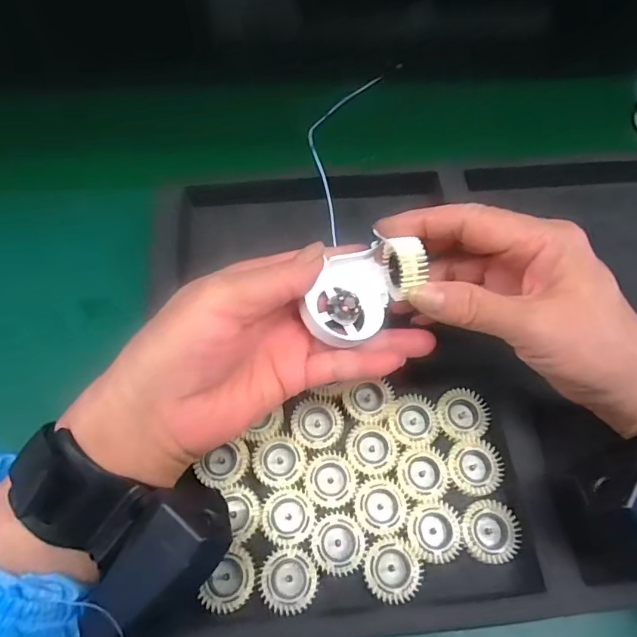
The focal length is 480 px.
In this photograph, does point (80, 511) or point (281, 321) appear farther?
point (281, 321)

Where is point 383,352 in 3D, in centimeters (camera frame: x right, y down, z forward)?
(3.4, 1.8, 24.6)

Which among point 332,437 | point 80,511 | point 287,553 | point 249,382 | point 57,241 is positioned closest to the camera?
point 80,511

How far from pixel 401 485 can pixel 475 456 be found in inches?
1.97

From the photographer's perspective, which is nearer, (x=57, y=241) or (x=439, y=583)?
(x=439, y=583)

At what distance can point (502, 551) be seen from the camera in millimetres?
261

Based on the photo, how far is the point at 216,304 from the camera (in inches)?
7.97

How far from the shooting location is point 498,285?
0.261 m

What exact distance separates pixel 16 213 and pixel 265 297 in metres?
0.340

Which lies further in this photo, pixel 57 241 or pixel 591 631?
pixel 57 241

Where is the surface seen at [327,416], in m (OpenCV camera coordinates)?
(0.005, 0.060, 0.293)

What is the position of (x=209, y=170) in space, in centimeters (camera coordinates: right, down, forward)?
(-11.8, -16.0, 51.6)

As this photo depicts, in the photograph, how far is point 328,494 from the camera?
273 millimetres

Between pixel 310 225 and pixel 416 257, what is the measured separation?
154 mm

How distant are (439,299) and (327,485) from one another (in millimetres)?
127

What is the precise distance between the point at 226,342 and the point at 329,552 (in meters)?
0.140

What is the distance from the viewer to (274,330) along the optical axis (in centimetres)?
24.2

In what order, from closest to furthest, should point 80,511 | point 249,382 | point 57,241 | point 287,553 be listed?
1. point 80,511
2. point 249,382
3. point 287,553
4. point 57,241

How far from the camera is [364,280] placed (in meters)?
0.263

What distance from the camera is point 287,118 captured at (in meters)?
0.542

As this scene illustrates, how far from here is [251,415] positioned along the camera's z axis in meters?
0.223

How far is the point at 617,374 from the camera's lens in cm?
20.5

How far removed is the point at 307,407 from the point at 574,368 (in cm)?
15.1
